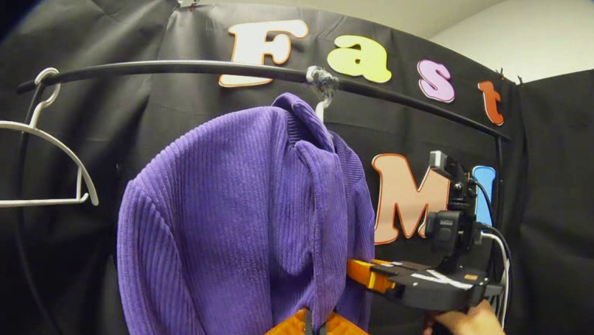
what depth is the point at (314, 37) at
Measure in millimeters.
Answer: 731 mm
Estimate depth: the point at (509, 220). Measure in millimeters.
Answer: 587 mm
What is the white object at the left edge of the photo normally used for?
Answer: Hanging up clothes
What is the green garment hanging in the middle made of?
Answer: The garment is purple, not green; it looks like ribbed fabric.
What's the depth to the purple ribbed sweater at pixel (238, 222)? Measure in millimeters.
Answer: 143 mm
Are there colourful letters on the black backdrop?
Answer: Yes, there are several colourful letters on the black backdrop.
